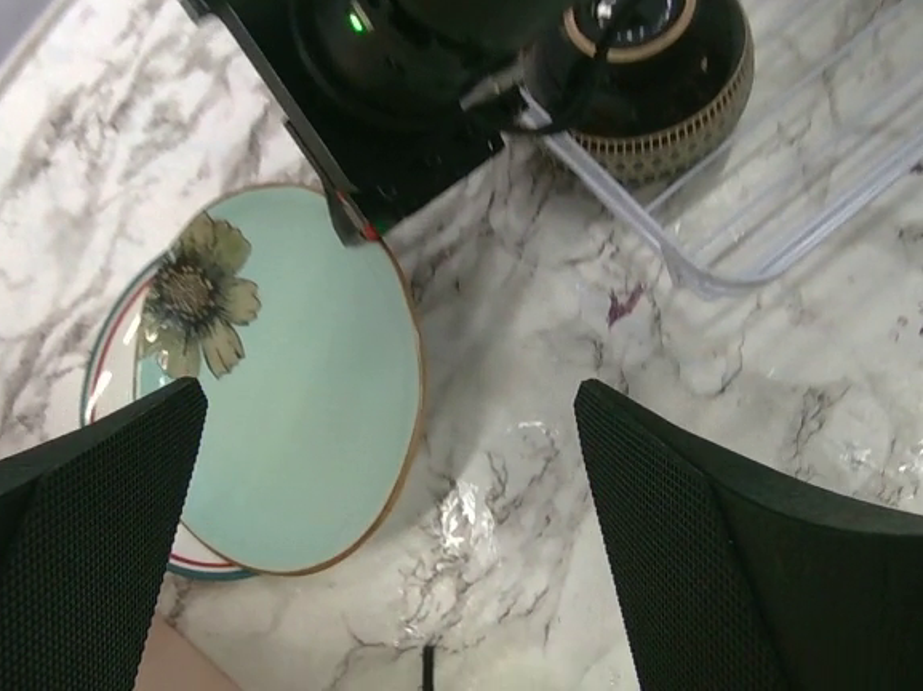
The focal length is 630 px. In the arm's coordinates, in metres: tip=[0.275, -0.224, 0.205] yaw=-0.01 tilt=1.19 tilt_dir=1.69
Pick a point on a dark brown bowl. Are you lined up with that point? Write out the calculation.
Dark brown bowl: pixel (667, 85)
Where the gripper would land, going straight down: (517, 452)
Offset right in the image ~ 0.085 m
Offset up in the image ~ 0.144 m
Image right, in the arm's axes = (cos(yaw), sin(yaw)) = (cos(-0.01), sin(-0.01)) = (1.000, -0.010)
Image up, in the arm's axes = (-sin(yaw), cos(yaw)) = (0.010, 1.000)
Move = offset right * image right + offset up * image up = 0.085 * (1.000, -0.010) + 0.144 * (0.010, 1.000) = (0.086, 0.143) m
New position = tip + move = (0.275, -0.224) + (0.086, 0.143) = (0.361, -0.081) m
Length of the move = sqrt(0.086**2 + 0.143**2) = 0.167 m
Lined up (within 0.02 m)? 0.167 >= 0.02, so no
